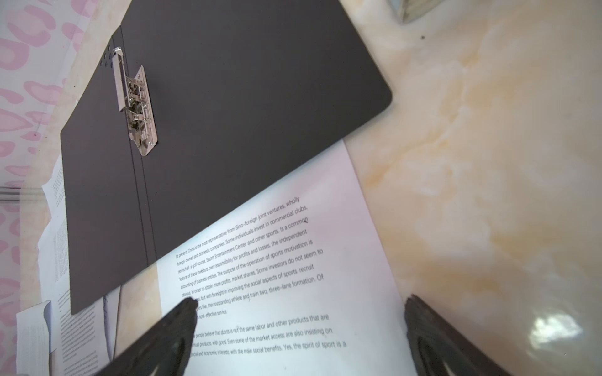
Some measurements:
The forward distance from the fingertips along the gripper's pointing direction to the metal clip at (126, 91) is 17.1 cm.
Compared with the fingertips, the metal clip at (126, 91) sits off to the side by 17.1 cm left.
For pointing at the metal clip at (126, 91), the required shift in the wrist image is up.
